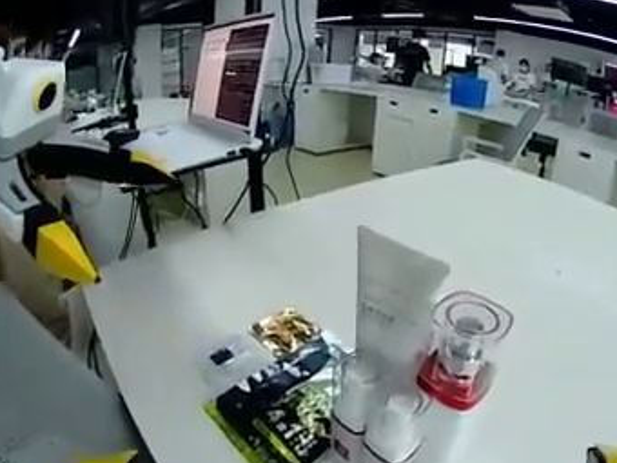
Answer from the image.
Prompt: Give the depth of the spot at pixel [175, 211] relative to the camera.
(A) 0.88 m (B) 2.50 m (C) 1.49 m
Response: B

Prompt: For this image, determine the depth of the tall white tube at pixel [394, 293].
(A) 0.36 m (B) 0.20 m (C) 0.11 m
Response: B

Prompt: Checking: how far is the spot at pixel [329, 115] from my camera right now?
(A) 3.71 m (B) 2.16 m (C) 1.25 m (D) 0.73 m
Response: A

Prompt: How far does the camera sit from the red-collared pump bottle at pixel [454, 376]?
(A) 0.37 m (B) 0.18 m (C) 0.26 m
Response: B

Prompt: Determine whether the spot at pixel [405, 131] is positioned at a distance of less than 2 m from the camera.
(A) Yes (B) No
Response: B

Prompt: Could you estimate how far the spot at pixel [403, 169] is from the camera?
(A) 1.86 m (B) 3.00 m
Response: B

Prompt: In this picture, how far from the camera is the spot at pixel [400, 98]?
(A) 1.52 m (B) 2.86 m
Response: B

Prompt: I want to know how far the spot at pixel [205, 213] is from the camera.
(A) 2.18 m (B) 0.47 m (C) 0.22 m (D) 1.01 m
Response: A

